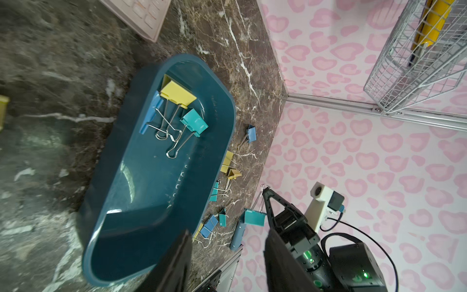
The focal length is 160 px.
To spot the dark teal storage box located at (x=146, y=198) near the beginning of an edge-to-edge sweep of the photo, should the sweep begin at the left or right edge?
left
Reading the photo right to left like a line of Arabic text, do you come to the dark teal storage box located at (x=146, y=198) before or after the photo's centre?
after
